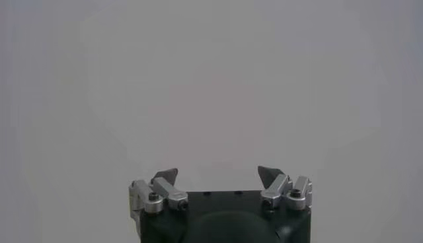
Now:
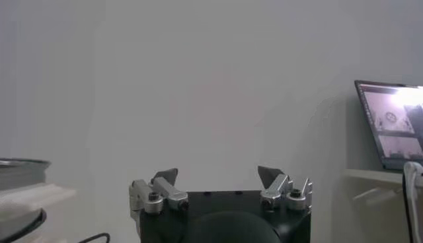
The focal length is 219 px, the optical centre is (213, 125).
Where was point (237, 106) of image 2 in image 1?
[342, 206]
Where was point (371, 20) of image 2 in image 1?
out of view
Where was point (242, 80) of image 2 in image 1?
[348, 166]
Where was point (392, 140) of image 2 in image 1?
out of view
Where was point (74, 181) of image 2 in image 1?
out of view
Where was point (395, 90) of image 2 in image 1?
out of view
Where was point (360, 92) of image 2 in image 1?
out of view
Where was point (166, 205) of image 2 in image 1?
on the gripper
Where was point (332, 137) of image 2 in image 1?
out of view
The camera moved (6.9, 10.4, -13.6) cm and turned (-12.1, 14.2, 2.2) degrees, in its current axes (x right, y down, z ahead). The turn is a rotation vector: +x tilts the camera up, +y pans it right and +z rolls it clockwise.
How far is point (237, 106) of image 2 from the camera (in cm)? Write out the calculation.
Same point in image 1: (342, 206)
Lens distortion: small
Without the rotation = (342, 206) rotated by (12.1, -14.2, -2.2) degrees = (274, 148)
Shift in y = 148 - 106 = 42 px
Pixels from centre = 148 - 125 = 23 px
Depth = (focal length * move down - pixels from centre * move ahead) / shift = (219 * 10.4 - 23 * (-13.6)) / 42 = (2277.6 - (-312.8)) / 42 = 2590.4 / 42 = 61.7 cm
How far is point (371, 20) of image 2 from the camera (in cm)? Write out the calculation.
Same point in image 1: out of view, so can't triangulate
Estimated depth ≈ 71.0 cm
